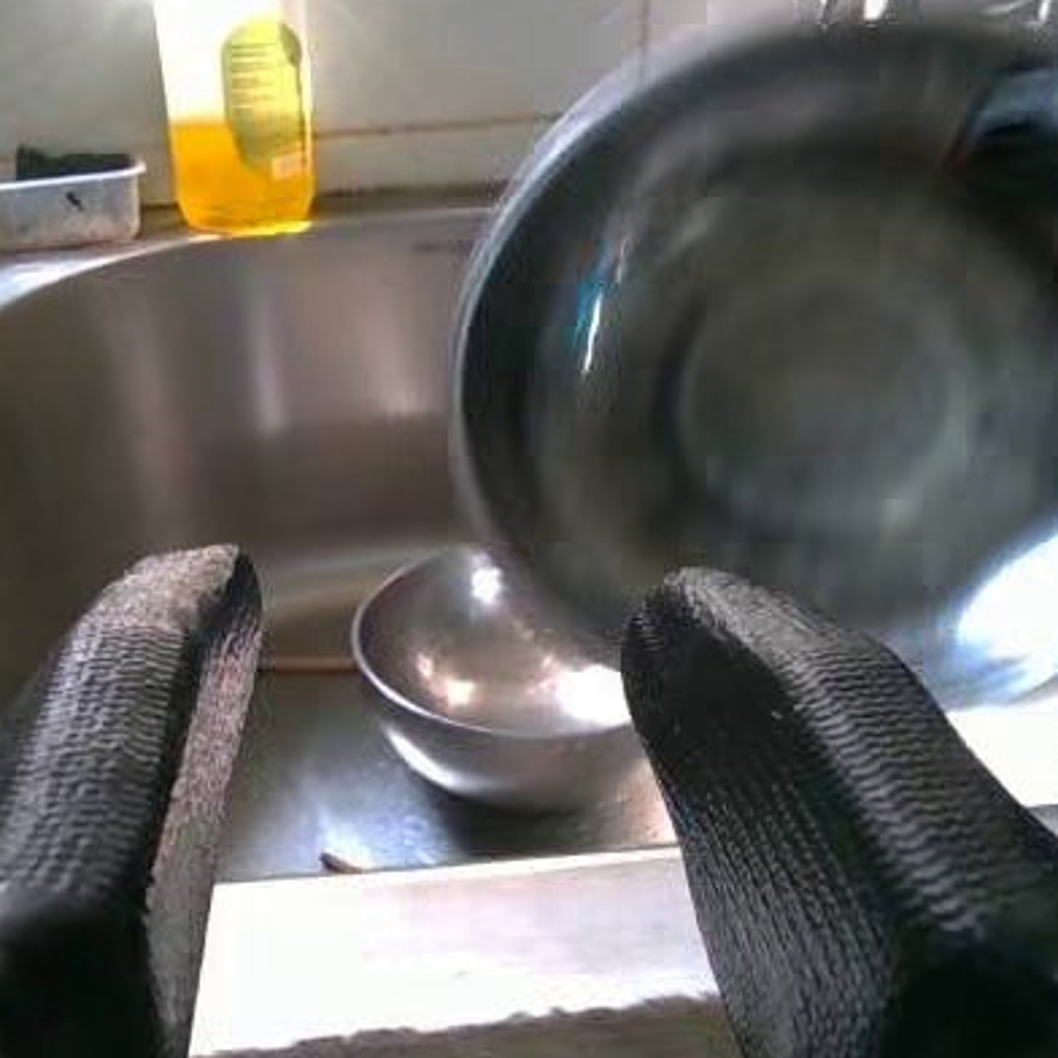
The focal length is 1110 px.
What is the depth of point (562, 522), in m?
0.223
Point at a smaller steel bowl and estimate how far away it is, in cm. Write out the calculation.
Location: (495, 692)
Edges: (367, 601), (614, 785)
Apparent size = √((614 − 367)² + (785 − 601)²) = 308 px
True size ≈ 12.9 cm
Distance from the camera = focal length × true size ÷ apparent size = 1110 × 12.9 ÷ 308 = 46.5 cm
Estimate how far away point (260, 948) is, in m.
0.133
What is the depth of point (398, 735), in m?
0.438
